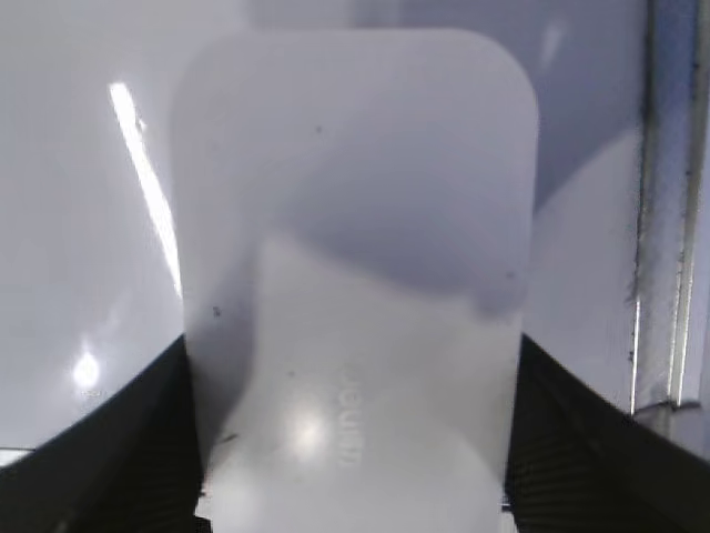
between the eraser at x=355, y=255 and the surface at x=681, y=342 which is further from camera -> the surface at x=681, y=342
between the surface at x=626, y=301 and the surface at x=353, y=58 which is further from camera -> the surface at x=626, y=301
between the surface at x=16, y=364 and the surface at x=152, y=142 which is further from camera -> the surface at x=16, y=364
